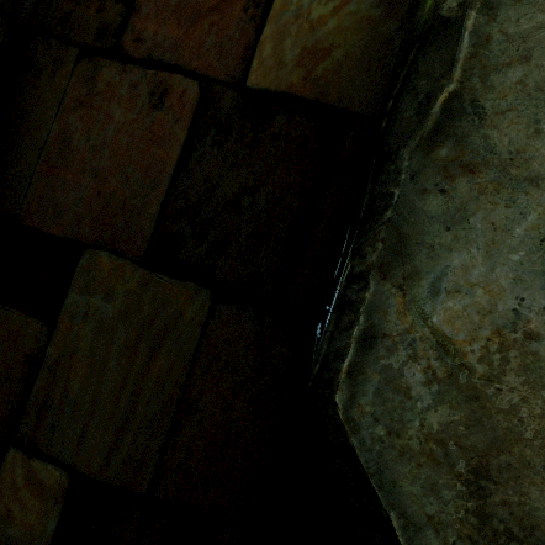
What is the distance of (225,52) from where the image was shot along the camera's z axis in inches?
92.4

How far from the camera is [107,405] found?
216cm

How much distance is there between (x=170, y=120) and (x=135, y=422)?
171 centimetres

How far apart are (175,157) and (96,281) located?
2.75 feet

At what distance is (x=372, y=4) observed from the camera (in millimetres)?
2277

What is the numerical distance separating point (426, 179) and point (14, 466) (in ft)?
8.40

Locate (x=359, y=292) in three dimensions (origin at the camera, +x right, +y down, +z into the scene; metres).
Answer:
(0.35, 0.09, 1.58)

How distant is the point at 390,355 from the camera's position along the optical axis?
1.47 meters

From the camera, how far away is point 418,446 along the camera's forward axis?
1376 mm

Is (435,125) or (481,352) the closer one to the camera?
(481,352)

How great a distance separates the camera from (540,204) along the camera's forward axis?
4.52 feet

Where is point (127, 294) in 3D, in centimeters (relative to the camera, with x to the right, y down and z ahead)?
(-81, 13, 223)

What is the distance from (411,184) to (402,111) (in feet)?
1.13

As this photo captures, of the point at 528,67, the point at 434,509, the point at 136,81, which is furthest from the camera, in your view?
the point at 136,81

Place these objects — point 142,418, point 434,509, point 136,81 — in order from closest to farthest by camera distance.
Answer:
point 434,509
point 142,418
point 136,81

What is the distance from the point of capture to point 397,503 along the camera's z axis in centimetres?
136

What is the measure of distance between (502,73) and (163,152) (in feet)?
5.60

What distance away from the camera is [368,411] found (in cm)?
144

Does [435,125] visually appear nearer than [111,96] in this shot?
Yes

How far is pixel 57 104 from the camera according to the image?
243cm

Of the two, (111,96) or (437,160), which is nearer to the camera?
(437,160)

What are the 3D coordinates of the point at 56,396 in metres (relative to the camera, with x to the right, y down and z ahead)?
(-1.20, 0.69, 2.21)

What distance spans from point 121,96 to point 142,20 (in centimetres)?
49
